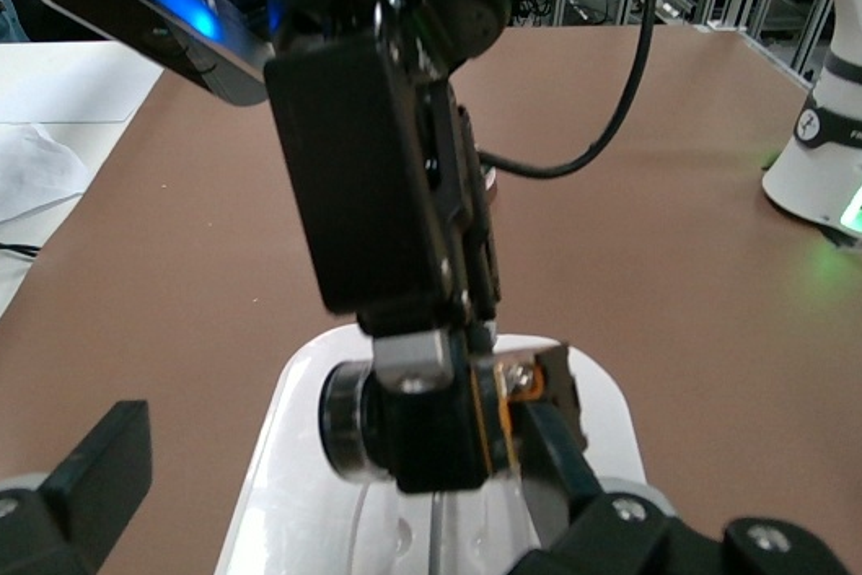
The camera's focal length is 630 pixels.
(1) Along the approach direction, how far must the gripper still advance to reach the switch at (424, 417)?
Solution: The axial distance from the jaws to the switch at (424, 417) is 43 millimeters.
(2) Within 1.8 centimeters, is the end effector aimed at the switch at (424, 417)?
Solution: no
